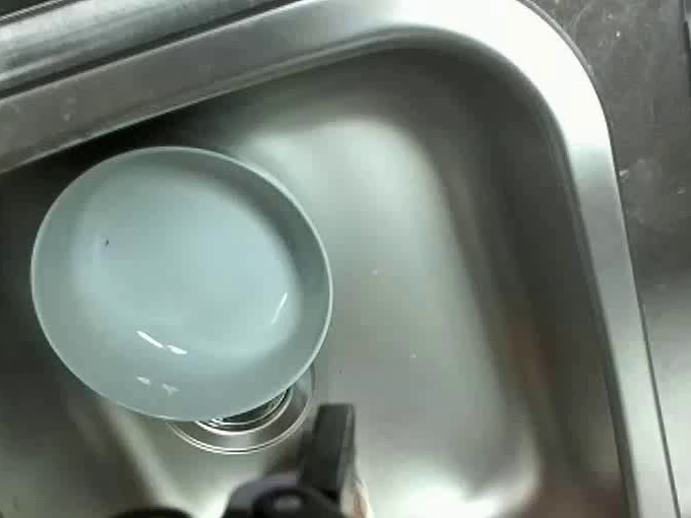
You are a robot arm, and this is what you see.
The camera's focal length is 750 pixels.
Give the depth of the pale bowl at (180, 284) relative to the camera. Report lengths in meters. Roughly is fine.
0.53
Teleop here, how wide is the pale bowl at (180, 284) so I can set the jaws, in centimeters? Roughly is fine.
19
